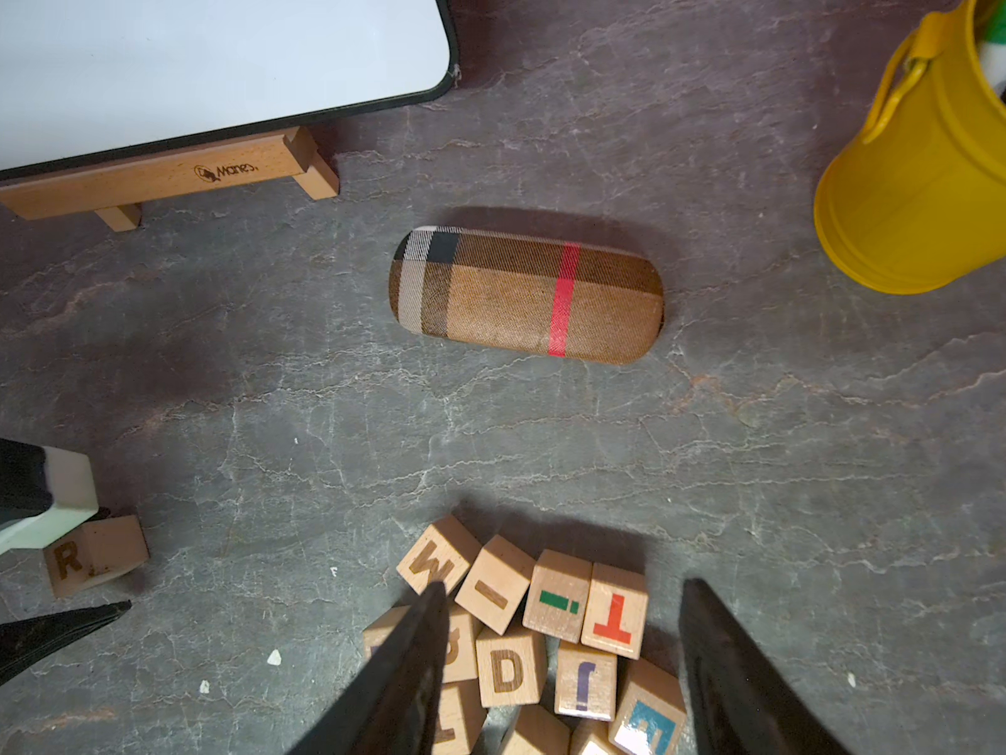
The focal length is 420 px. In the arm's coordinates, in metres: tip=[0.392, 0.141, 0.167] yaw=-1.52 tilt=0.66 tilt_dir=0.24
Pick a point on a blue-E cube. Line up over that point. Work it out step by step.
Blue-E cube: at (651, 725)
Going straight down, the gripper lands at: (601, 517)
Error right in the image: about 0.025 m
Error up in the image: about -0.085 m
Image right, in the arm's axes = (cos(yaw), sin(yaw)) = (cos(-1.52), sin(-1.52)) = (0.051, -0.999)
Image up, in the arm's axes = (-sin(yaw), cos(yaw)) = (0.999, 0.051)
Move = error right * image right + error up * image up = 0.025 * (0.051, -0.999) + (-0.085) * (0.999, 0.051) = (-0.084, -0.029) m
Goal = tip + move = (0.392, 0.141) + (-0.084, -0.029) = (0.308, 0.112) m
Length of the move = sqrt((-0.084)^2 + (-0.029)^2) = 0.089 m
Lined up before the move (within 0.02 m)? 0.089 >= 0.02, so no
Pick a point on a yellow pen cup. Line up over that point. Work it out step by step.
Yellow pen cup: at (944, 184)
Going straight down, the gripper lands at: (601, 517)
Error right in the image: about 0.143 m
Error up in the image: about 0.133 m
Image right, in the arm's axes = (cos(yaw), sin(yaw)) = (cos(-1.52), sin(-1.52)) = (0.051, -0.999)
Image up, in the arm's axes = (-sin(yaw), cos(yaw)) = (0.999, 0.051)
Move = error right * image right + error up * image up = 0.143 * (0.051, -0.999) + 0.133 * (0.999, 0.051) = (0.140, -0.136) m
Goal = tip + move = (0.392, 0.141) + (0.140, -0.136) = (0.532, 0.005) m
Length of the move = sqrt(0.140^2 + (-0.136)^2) = 0.195 m
Lined up before the move (within 0.02 m)? 0.195 >= 0.02, so no
